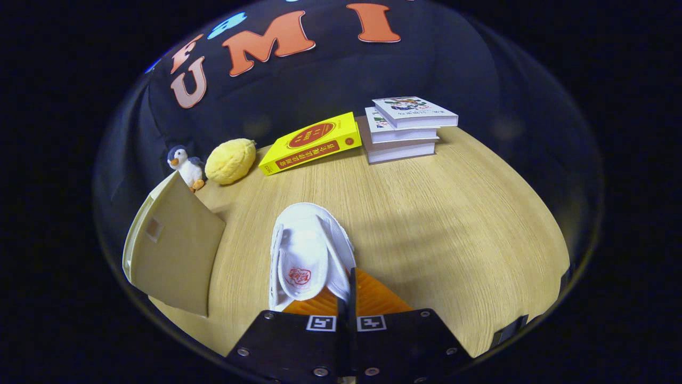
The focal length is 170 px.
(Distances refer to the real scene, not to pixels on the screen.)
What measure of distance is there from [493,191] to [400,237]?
0.21 metres

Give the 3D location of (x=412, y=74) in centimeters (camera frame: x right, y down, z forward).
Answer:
(25.2, -53.6, 45.7)

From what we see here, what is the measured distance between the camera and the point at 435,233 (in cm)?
21.1

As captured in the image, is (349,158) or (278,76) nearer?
(349,158)

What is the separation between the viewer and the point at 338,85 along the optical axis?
50.8 cm

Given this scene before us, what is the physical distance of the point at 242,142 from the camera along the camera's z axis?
1.396 feet

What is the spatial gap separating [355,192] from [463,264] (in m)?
0.22

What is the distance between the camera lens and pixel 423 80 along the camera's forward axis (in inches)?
18.55

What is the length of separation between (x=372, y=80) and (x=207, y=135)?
820mm

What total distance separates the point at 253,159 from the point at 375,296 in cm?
52.2

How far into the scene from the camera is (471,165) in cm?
29.8

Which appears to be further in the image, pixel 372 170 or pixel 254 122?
pixel 254 122

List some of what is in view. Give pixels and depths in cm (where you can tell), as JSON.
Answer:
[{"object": "white shoe", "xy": [306, 250], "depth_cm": 13.9}, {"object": "yellow book", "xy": [311, 142], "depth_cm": 37.4}, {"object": "beige storage box", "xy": [173, 250]}, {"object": "yellow plush", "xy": [230, 160], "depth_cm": 38.6}, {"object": "wooden table", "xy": [453, 224], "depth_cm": 21.3}, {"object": "small penguin toy", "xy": [183, 166]}]

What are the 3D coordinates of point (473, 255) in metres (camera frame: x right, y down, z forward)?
(0.163, 0.083, 0.168)

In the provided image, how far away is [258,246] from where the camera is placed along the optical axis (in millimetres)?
253

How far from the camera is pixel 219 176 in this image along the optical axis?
39.3 cm

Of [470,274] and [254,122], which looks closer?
[470,274]

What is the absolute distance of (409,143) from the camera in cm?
34.0
